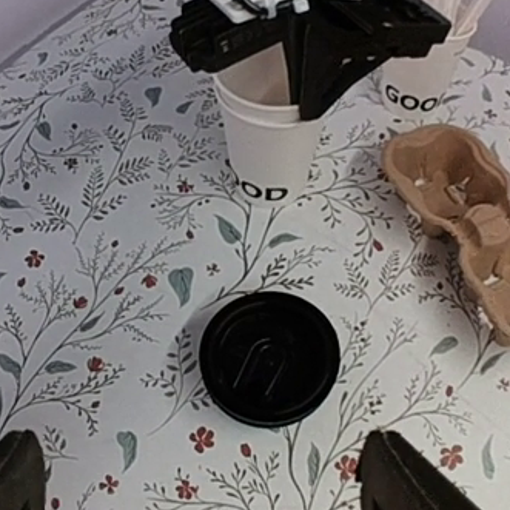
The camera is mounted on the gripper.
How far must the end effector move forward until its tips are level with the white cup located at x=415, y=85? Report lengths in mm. 399 millimeters or so.
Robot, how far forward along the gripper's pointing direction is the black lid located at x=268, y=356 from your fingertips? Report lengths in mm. About 193 millimeters, forward only.
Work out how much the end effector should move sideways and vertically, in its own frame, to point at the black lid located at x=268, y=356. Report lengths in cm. It's 4.4 centimeters right and 15.3 centimeters down.
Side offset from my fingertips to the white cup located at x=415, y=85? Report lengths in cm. It comes to 20.1 centimeters right.
